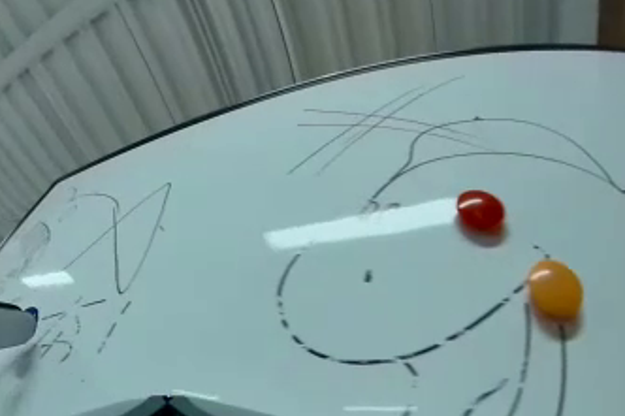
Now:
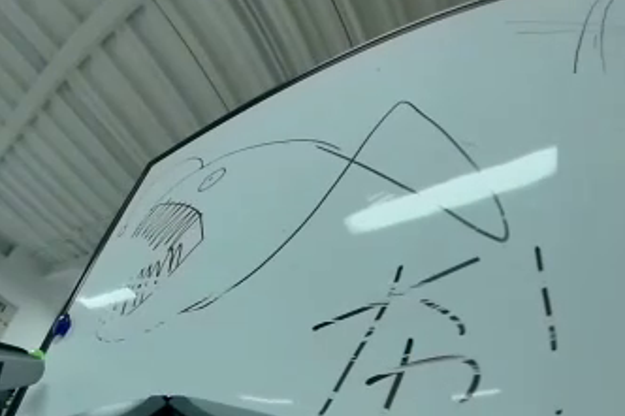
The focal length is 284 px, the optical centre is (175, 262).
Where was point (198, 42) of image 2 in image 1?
[153, 54]
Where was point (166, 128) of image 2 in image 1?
[116, 129]
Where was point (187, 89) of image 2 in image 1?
[139, 96]
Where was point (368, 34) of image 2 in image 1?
[313, 71]
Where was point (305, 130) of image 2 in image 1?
[121, 193]
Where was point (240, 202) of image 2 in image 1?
[64, 239]
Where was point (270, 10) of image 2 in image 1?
[222, 35]
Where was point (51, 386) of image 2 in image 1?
out of view
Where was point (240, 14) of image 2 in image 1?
[194, 34]
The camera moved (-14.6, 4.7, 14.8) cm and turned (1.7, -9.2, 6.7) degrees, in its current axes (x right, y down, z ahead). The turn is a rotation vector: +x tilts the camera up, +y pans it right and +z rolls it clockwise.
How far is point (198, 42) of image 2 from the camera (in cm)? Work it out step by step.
In image 1: (153, 54)
Lens distortion: too large to triangulate
Depth ≈ 125.5 cm
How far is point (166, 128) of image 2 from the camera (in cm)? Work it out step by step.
In image 1: (116, 129)
Lens distortion: too large to triangulate
Depth ≈ 173.0 cm
